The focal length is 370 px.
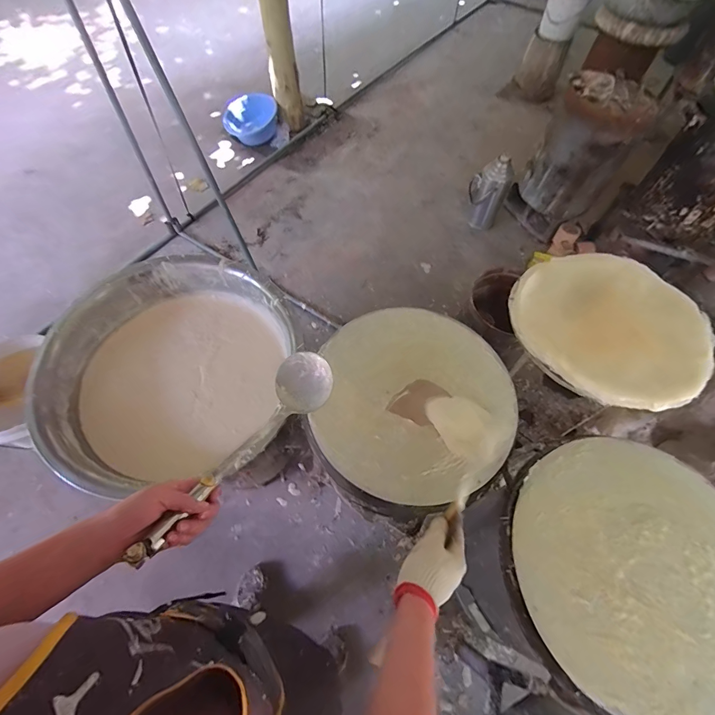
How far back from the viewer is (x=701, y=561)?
56.6cm

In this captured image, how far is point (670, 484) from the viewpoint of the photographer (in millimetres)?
620

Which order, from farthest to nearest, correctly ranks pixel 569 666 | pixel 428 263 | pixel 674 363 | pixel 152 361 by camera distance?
1. pixel 428 263
2. pixel 152 361
3. pixel 674 363
4. pixel 569 666

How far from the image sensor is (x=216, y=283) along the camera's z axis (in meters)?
0.977

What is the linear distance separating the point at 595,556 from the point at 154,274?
1.072 metres

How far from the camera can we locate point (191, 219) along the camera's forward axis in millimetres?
2023

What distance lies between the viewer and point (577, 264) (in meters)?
0.855

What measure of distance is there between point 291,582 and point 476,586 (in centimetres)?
68.8

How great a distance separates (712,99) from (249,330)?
1.913m

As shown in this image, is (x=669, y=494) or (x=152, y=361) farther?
(x=152, y=361)

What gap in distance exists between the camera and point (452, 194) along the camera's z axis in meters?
2.215

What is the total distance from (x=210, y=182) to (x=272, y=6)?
945mm

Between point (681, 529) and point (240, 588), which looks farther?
point (240, 588)

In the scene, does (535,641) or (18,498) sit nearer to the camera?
(535,641)

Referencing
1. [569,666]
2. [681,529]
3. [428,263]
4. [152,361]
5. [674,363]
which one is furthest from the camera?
[428,263]

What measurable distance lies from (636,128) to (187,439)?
6.574ft

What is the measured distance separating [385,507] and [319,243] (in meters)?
1.596

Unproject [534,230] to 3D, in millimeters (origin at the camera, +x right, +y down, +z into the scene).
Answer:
(1008, -725, 2117)

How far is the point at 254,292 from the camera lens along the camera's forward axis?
37.46 inches

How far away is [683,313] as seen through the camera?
77.0 cm

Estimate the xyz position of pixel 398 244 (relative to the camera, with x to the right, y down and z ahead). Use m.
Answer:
(0.219, -0.602, 1.982)

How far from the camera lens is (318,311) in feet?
5.878

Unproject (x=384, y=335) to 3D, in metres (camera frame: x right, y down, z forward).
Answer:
(0.055, -0.045, 0.750)
